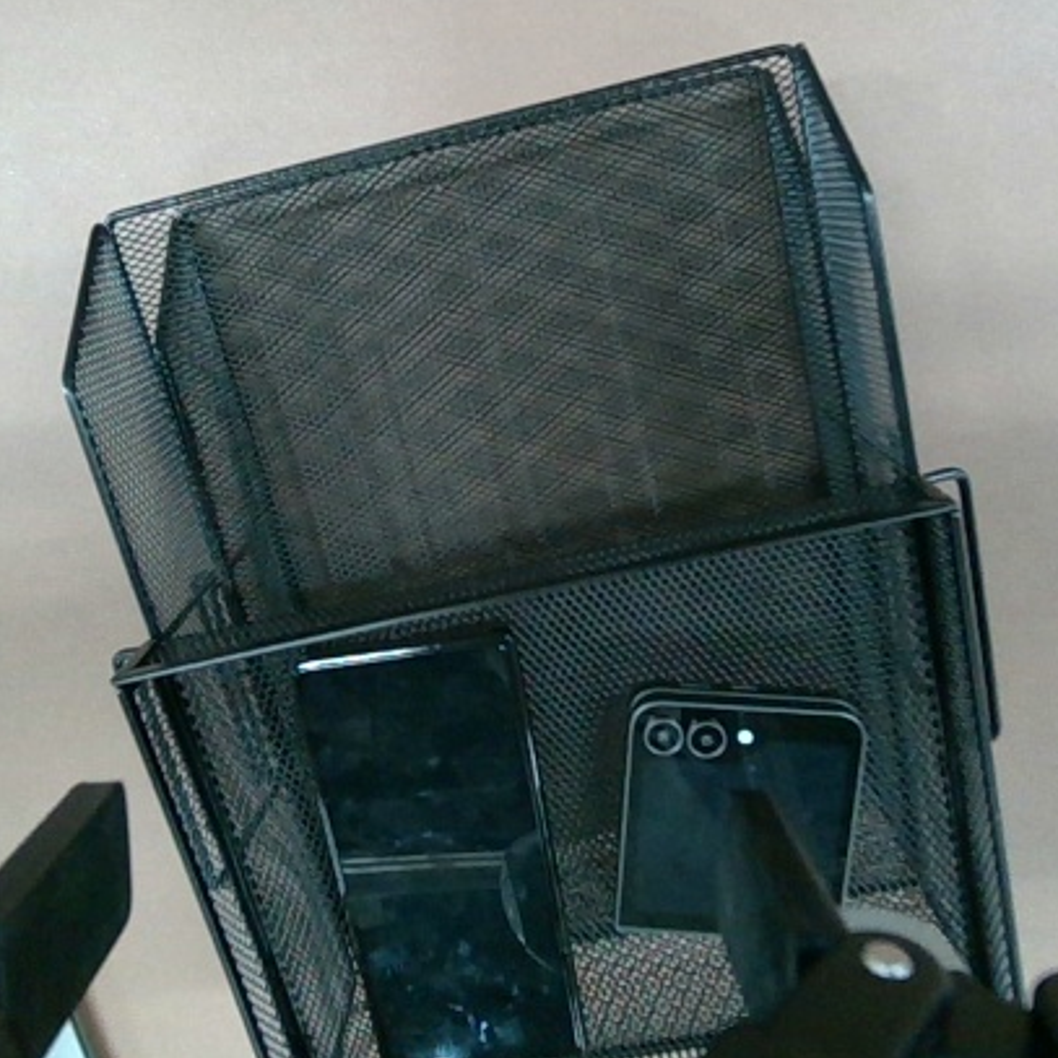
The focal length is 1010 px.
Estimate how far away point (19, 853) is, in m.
0.126
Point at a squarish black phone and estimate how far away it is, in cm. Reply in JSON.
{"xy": [677, 822], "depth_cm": 31.6}
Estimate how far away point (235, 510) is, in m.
0.407
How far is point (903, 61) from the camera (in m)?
0.389
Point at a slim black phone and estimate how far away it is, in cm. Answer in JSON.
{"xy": [432, 838], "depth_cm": 32.6}
